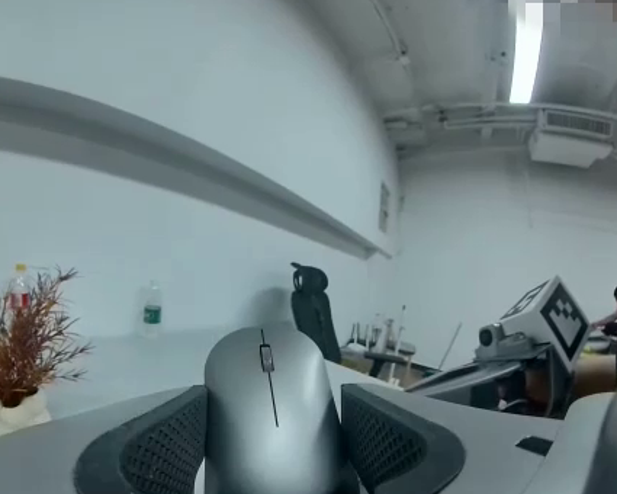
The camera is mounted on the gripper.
Q1. Estimate the true distance between the point at [209, 87] and the point at [241, 467]. Measure in inches. Just the number.
A1. 40.2

Q2. Estimate the true distance between the point at [452, 215] and the point at [366, 307]. Measure in inches. Just the number.
A2. 66.4

Q3. Estimate the true distance between the point at [437, 169] and the point at [125, 263]. Measure in inches. Just the number.
A3. 142.6

Q4. Let me know how far beyond the point at [112, 230] the point at [452, 215] sits along the viewing direction. Measure in inches. Just the number.
A4. 87.8

Q5. Where along the depth axis is the point at [125, 263], counting from the camera (inches)? Just the number.
A5. 23.9

